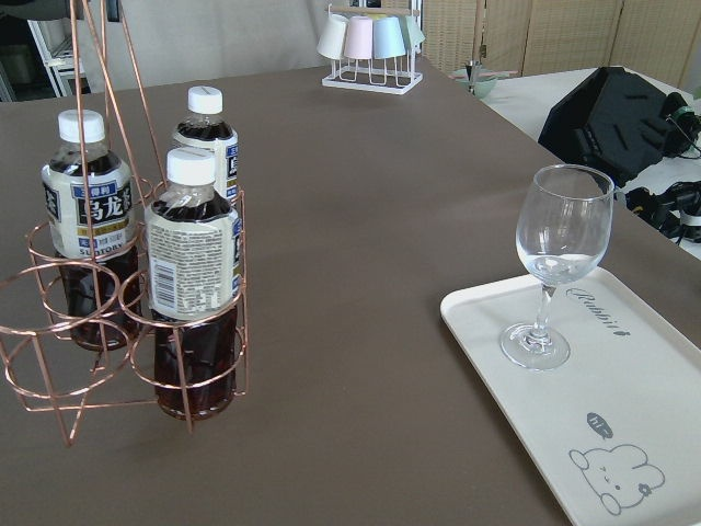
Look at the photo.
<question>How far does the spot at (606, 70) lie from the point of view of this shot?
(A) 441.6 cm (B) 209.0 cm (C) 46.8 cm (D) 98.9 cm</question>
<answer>D</answer>
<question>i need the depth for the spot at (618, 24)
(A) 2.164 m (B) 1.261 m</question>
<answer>A</answer>
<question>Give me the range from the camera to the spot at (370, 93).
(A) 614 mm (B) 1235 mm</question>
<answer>B</answer>
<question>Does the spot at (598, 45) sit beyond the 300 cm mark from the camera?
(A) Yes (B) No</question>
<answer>B</answer>
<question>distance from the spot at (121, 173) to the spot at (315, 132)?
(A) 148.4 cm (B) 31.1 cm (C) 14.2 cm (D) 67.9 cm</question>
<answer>D</answer>
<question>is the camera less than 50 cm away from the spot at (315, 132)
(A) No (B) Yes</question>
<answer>A</answer>
